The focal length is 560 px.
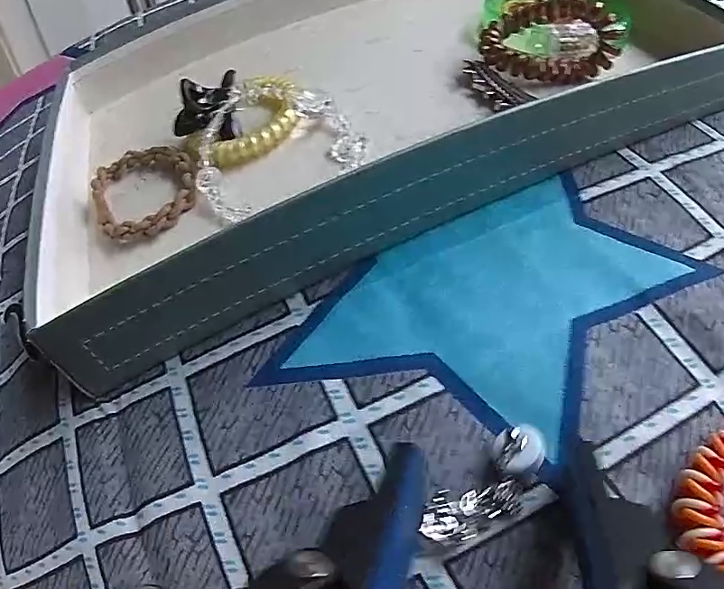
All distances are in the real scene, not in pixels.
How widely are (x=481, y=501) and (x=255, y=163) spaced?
0.578 ft

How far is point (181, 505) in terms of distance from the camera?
157 millimetres

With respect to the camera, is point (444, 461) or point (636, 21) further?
point (636, 21)

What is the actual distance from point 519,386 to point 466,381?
1.6 centimetres

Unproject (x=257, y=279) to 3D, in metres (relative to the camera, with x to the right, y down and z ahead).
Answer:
(-0.035, -0.005, 0.185)

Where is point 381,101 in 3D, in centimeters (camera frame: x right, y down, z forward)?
(0.6, -9.3, 25.8)

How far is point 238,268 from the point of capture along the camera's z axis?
0.178 meters

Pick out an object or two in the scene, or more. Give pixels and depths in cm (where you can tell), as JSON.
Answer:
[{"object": "blue star", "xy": [487, 313], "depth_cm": 17.6}, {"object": "white bead", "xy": [521, 449], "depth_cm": 14.1}, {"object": "brown coil tie", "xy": [546, 38]}, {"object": "brown braided bracelet", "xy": [140, 191]}, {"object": "yellow coil tie", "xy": [257, 133]}, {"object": "clear bead bracelet", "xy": [325, 133]}]

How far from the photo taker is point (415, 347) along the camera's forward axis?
174 mm

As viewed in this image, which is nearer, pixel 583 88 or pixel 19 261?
pixel 583 88

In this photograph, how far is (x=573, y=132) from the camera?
19.2 cm

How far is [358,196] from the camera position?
17.8cm

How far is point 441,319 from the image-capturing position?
17.8 centimetres

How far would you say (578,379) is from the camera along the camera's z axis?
15.4cm

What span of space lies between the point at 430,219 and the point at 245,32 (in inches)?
8.39

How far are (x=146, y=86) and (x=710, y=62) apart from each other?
31.8cm

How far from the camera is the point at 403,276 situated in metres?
0.193

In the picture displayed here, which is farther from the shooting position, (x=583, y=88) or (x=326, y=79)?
(x=326, y=79)
